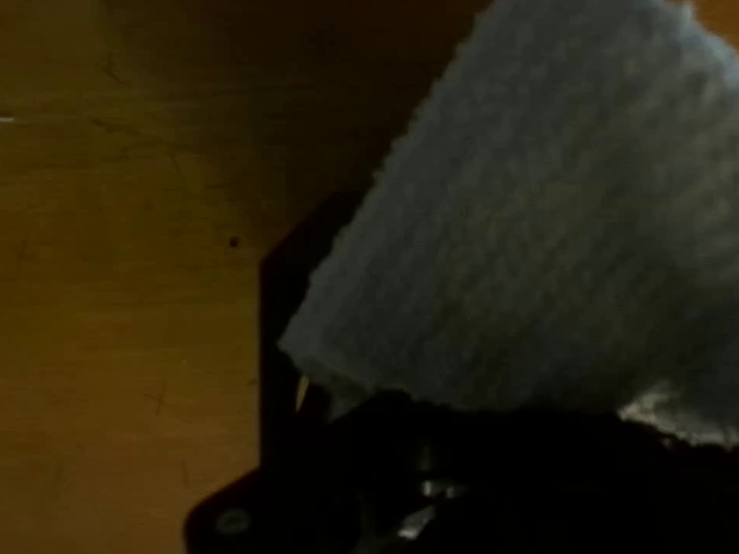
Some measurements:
Would pixel (x=91, y=129) be farther from the viewpoint than pixel (x=91, y=479)? True or false?
False.
Is pixel (x=91, y=492) nearer the camera than pixel (x=244, y=79) is? True or false?
False.
In this picture, how far from the camera is pixel (x=78, y=425)? (in inches)
10.6
Could you tell me how far apart pixel (x=298, y=122) and pixel (x=244, y=79) really are? (in inches)
1.0
Compute the depth of pixel (x=298, y=122) in camera coordinates. (in inches)
9.0
For this image, determine the depth of pixel (x=75, y=75). (in inches)
9.0
What's the as-the-crow-flies distance from pixel (x=91, y=479) to pixel (x=91, y=492)? (in inches)
0.3
